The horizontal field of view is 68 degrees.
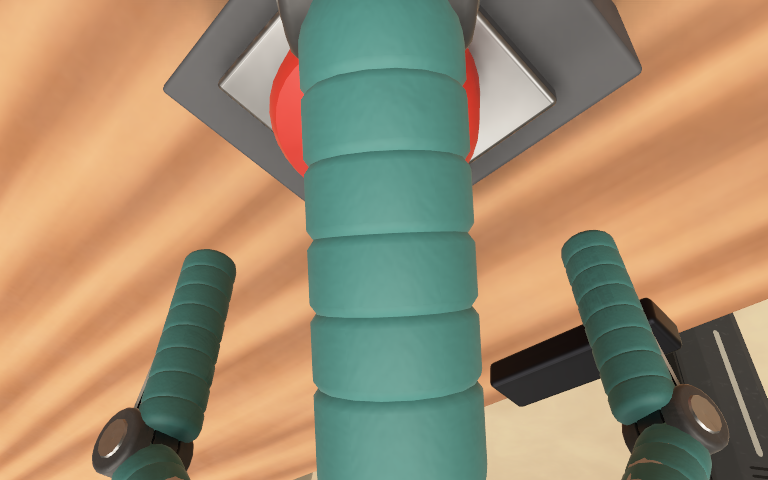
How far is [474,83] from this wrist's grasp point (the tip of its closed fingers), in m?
0.042

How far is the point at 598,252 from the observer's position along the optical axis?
0.460ft

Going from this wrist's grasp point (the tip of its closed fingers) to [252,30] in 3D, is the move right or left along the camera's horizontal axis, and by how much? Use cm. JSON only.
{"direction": "left", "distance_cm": 4.2}

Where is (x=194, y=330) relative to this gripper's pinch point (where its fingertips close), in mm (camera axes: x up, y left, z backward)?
(-37, 46, 0)

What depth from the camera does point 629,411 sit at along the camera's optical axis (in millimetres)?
118

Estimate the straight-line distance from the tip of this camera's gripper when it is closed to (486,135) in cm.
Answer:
5.9

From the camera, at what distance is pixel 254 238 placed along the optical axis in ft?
1.014

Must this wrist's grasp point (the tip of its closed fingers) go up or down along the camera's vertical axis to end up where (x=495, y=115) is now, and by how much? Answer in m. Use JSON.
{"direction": "up", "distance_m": 0.022}

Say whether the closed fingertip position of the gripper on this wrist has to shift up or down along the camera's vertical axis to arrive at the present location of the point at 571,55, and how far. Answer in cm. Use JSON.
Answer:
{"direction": "up", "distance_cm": 3.8}

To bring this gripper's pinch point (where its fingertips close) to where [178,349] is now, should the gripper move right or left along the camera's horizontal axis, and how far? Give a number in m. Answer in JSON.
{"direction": "left", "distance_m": 0.048}

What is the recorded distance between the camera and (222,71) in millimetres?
186

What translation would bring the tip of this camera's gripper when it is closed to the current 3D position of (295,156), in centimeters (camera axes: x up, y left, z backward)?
(0.8, 2.8, -3.6)

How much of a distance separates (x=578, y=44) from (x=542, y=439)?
82.17 inches

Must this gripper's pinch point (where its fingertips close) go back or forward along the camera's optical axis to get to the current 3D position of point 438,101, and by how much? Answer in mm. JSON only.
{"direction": "back", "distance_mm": 90}

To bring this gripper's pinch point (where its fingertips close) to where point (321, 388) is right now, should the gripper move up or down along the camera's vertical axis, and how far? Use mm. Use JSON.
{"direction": "down", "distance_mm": 28}

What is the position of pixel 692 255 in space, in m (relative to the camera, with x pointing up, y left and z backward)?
(-0.008, -0.150, -0.277)

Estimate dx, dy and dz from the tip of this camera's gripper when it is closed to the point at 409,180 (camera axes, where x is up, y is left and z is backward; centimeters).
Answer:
(-1.2, 0.0, 9.1)

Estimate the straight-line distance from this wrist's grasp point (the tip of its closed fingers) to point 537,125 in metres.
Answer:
0.074

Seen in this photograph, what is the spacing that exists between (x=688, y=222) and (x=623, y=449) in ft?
6.646

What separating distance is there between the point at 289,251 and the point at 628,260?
176 mm
